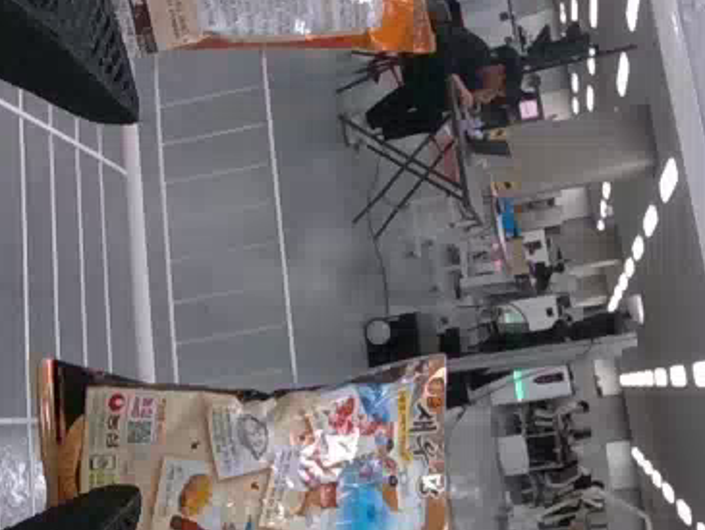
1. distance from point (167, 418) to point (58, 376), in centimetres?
6.1 centimetres.
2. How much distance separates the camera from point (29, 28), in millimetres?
130 millimetres.
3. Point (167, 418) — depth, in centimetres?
37.3 centimetres.
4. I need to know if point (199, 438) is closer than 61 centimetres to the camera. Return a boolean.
True
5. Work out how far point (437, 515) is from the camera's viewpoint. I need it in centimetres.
40.3 centimetres.
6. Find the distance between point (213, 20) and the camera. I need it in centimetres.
44.9 centimetres.
